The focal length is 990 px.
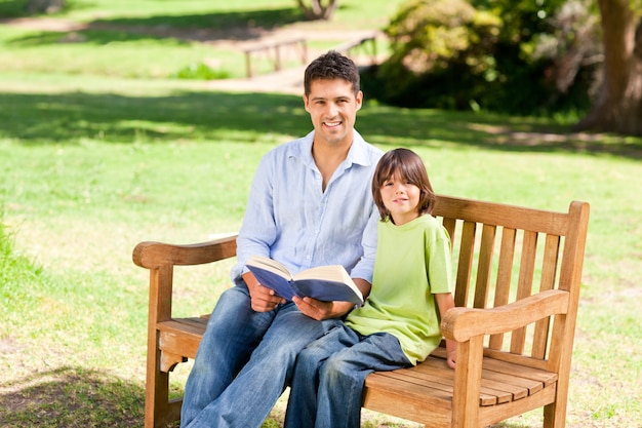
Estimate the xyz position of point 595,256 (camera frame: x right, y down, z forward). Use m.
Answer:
(2.35, 0.36, 8.46)

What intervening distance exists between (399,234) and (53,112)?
1290cm

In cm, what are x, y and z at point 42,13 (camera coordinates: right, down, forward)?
(-1138, -817, 4044)

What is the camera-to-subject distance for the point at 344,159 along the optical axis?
423 cm

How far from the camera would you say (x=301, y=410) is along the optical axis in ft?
12.2

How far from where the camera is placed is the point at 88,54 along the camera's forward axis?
1103 inches

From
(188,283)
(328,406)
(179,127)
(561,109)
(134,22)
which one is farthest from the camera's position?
(134,22)

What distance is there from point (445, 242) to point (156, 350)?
1.38 metres

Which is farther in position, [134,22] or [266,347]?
[134,22]

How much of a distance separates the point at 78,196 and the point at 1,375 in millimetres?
4858

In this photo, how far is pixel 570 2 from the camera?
20.7 m

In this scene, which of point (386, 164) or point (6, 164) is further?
point (6, 164)

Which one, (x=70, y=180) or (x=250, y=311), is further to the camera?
(x=70, y=180)

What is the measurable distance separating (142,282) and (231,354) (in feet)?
10.9

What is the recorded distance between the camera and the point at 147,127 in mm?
14711

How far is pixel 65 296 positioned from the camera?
21.1 feet

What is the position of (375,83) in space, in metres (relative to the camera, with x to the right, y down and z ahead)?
(1.35, -3.21, 24.38)

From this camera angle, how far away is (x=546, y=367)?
13.0ft

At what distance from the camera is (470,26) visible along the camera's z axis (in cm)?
2266

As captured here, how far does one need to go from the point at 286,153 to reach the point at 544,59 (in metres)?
19.1

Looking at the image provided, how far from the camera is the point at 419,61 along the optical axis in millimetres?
22875

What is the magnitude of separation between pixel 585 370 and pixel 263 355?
268 cm

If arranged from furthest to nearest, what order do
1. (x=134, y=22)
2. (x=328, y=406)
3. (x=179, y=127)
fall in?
(x=134, y=22) → (x=179, y=127) → (x=328, y=406)
